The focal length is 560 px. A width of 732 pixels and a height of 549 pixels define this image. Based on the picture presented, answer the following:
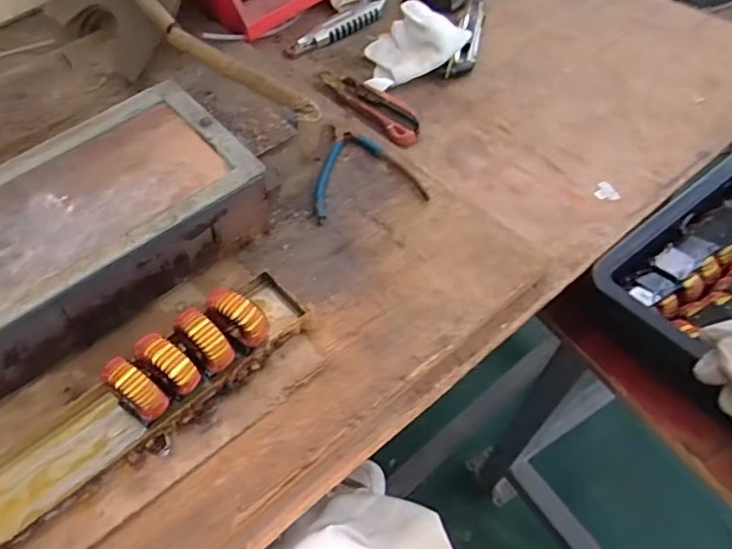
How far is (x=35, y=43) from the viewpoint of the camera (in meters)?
0.747

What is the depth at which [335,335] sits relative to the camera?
0.457m

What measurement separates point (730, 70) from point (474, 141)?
12.25 inches

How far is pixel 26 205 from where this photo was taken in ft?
1.388

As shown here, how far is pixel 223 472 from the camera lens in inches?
15.47

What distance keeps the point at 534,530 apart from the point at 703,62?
0.833m

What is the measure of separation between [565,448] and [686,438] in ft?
2.085

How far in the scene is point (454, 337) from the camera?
45.8 cm

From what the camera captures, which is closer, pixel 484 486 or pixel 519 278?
pixel 519 278

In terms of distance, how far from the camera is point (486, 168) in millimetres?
595

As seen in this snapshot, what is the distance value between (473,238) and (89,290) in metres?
0.323

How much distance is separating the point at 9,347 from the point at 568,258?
0.469m

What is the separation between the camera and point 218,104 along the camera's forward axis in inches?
20.25

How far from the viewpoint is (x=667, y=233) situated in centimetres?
57.7

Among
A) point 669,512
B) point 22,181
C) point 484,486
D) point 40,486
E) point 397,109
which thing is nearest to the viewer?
point 40,486

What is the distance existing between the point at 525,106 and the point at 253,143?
33.7cm

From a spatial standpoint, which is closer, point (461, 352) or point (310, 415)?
point (310, 415)

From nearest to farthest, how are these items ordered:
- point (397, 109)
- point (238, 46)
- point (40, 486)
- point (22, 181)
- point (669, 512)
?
point (40, 486)
point (22, 181)
point (397, 109)
point (238, 46)
point (669, 512)

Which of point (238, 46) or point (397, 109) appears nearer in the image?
point (397, 109)

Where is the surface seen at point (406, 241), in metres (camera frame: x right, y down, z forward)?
(0.034, -0.030, 0.512)

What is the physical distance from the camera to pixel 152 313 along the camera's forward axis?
0.460 metres

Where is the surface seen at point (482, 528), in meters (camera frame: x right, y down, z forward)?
(0.222, 0.500, 1.149)

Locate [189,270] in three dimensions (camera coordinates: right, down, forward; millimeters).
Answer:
(-150, -3, 455)
